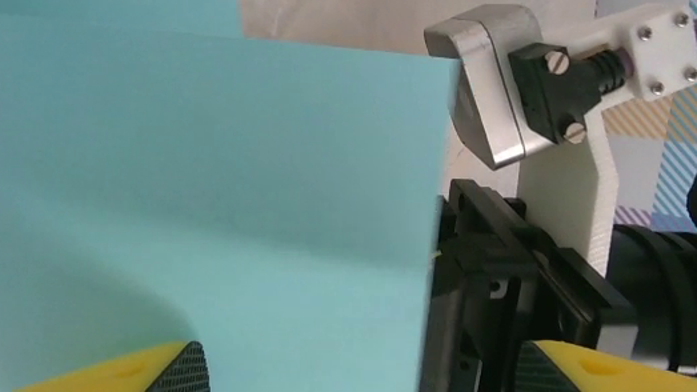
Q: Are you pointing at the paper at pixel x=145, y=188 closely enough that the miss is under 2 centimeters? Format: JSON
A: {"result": false}
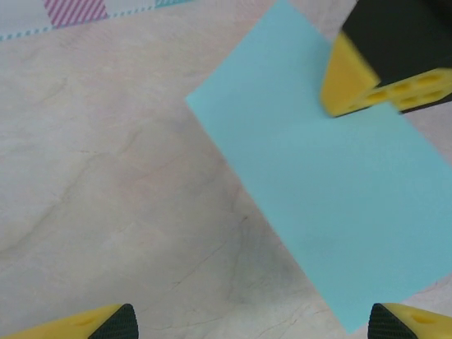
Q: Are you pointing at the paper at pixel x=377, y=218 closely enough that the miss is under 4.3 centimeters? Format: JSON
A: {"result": false}
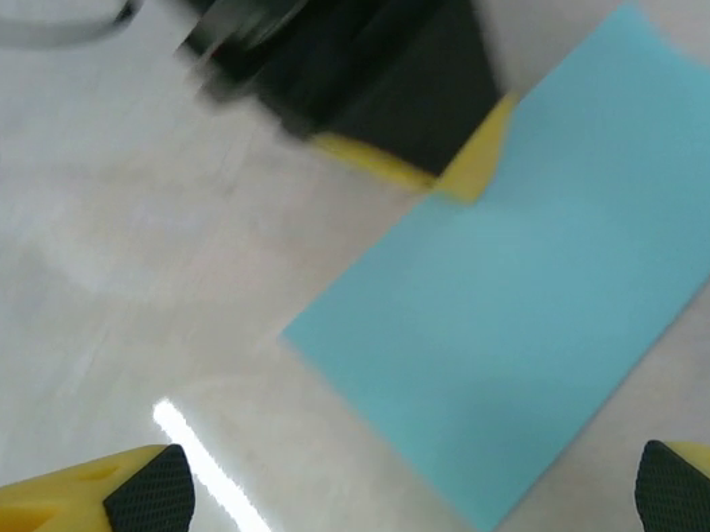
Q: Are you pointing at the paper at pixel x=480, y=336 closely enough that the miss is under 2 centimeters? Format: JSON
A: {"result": false}
